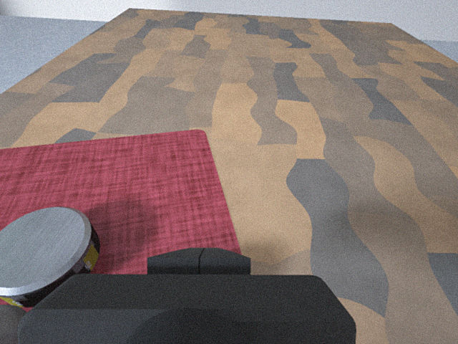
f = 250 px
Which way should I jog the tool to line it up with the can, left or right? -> left
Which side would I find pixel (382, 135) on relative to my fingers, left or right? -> right
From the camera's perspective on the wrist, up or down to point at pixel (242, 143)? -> up
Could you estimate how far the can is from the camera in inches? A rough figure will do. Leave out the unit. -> 8
